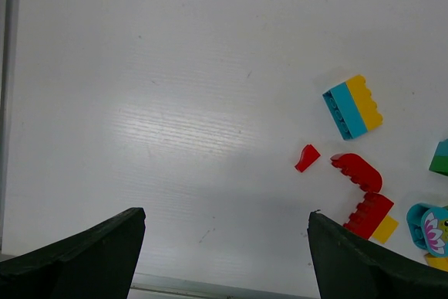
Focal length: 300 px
If the camera were rotated 180 degrees about its viewing axis, would the cyan-and-yellow brick at pixel (353, 106) appear to the left of the gripper? Answer in JSON.

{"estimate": "yes"}

Which side should I shove the small red chip at pixel (307, 157) from, left or right, so it slides out of the frame across the more distant side edge? Answer in JSON.

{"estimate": "right"}

